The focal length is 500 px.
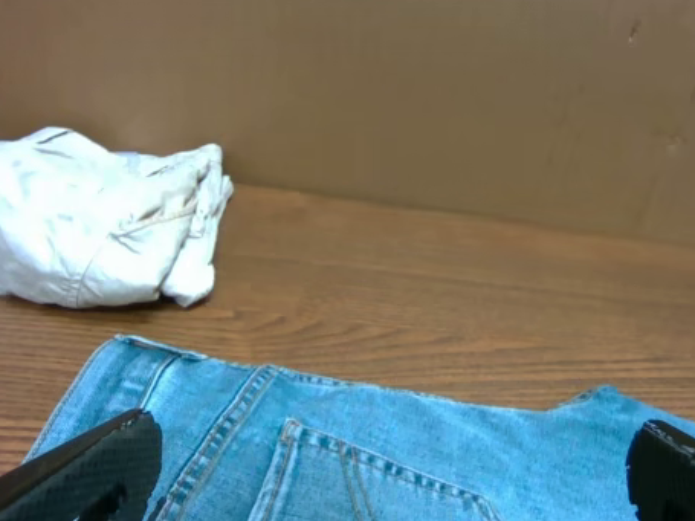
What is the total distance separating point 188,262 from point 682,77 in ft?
1.80

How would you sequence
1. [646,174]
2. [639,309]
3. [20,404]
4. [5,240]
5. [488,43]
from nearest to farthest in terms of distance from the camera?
[20,404] < [5,240] < [639,309] < [488,43] < [646,174]

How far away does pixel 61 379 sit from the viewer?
0.32 m

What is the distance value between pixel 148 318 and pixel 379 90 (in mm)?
339

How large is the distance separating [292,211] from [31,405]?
1.067 feet

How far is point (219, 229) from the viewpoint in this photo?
0.52 metres

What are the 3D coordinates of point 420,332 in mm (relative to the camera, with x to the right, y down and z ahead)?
(61, 59, 403)

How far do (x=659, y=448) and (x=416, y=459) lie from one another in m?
0.21

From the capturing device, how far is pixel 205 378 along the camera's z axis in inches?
12.77

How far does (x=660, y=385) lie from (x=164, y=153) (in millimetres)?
574

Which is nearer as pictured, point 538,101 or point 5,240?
point 5,240

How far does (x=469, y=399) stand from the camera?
0.34 meters

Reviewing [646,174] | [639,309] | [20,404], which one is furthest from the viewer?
[646,174]

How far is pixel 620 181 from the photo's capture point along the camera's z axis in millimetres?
581

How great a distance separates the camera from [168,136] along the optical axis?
0.60 meters

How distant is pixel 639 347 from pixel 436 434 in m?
0.24

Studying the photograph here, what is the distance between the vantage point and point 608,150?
1.847 ft

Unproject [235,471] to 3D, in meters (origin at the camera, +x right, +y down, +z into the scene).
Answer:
(-0.057, 0.110, 0.264)

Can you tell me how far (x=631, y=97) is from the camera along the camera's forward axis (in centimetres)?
52.9

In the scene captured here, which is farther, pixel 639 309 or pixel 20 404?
pixel 639 309

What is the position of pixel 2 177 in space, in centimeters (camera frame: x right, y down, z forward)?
(-27.0, -6.5, 41.9)

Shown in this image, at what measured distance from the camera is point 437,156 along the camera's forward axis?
1.919ft

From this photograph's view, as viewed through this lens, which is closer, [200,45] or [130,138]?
[200,45]
